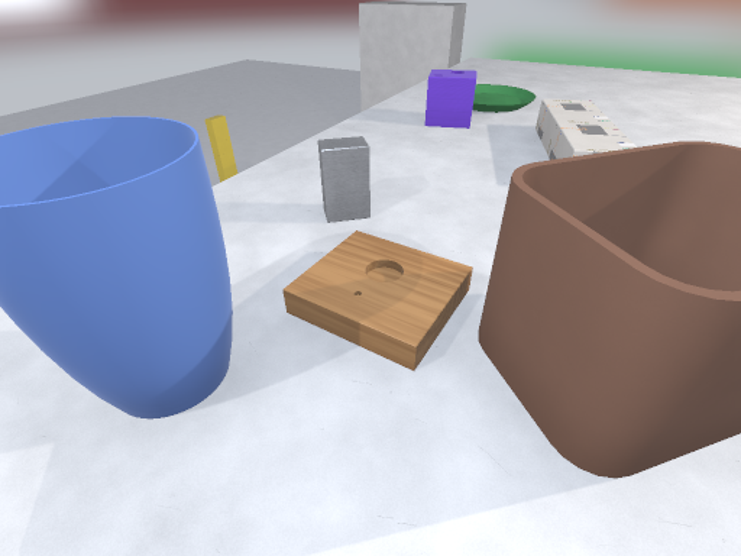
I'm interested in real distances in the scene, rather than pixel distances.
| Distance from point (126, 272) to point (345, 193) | 24 cm |
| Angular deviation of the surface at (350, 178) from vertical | 0° |
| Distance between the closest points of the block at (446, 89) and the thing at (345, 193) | 27 cm |
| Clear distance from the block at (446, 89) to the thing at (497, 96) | 2 cm |
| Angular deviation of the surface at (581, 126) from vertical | 90° |
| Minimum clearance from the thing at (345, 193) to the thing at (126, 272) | 14 cm |
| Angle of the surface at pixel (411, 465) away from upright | 90° |
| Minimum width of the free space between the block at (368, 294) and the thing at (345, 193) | 5 cm |
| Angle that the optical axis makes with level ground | 37° |
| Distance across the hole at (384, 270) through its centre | 3 cm |
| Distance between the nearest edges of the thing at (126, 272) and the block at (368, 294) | 4 cm |
